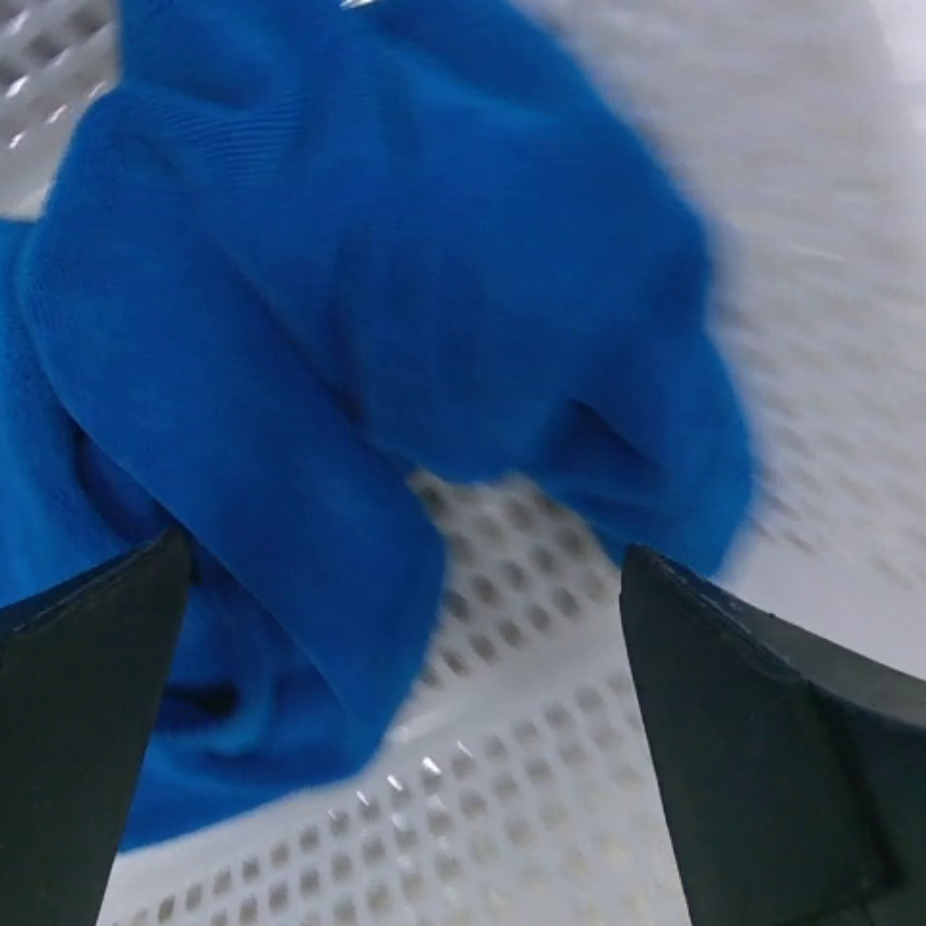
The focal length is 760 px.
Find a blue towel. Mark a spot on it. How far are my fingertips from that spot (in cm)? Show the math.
Where the fingertips would meet: pixel (401, 557), depth ≈ 14.9 cm
Blue towel: pixel (346, 249), depth ≈ 15.3 cm
Forward = object depth − fingertip depth = 15.3 − 14.9 = 0.4 cm
Right of the fingertips ≈ -1.1 cm
Down from the fingertips ≈ -6.2 cm
Total distance = √(forward² + right² + down²) = √(0.4² + (-1.1)² + (-6.2)²) = 6.3 cm
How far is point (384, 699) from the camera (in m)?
0.205
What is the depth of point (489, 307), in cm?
15.2
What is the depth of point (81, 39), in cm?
16.9
